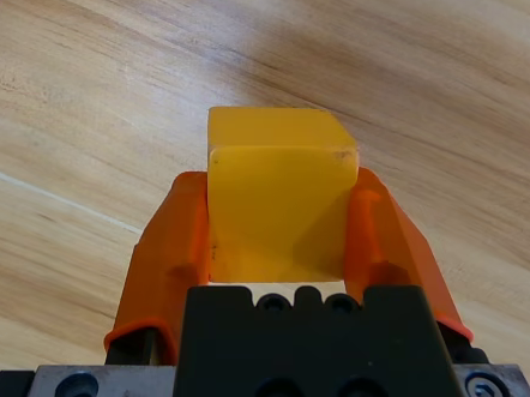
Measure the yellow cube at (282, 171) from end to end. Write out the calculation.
Physical size ≈ 5.2 cm
Edge pixels: (282, 108), (282, 281)
Size in the image = 281 - 108 = 173 px
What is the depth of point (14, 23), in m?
0.20
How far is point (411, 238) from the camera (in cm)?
10.8
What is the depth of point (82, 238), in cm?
24.4
